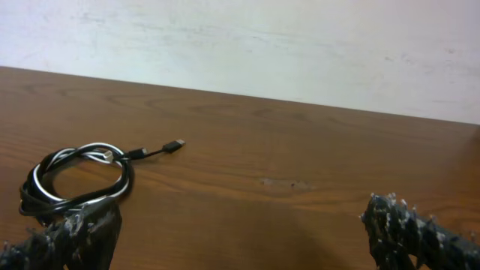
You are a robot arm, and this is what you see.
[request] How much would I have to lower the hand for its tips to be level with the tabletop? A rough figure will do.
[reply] about 16 centimeters
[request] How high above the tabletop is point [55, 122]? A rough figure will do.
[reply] about 0 centimeters
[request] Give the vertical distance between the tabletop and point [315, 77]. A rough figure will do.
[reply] about 6 centimeters
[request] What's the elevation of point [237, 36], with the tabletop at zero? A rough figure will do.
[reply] about 14 centimeters
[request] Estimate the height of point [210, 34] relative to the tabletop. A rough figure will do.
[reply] about 13 centimeters
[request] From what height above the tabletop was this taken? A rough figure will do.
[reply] about 24 centimeters
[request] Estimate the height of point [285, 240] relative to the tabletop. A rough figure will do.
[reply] about 0 centimeters
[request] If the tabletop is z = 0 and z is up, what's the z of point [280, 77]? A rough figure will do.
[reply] about 5 centimeters
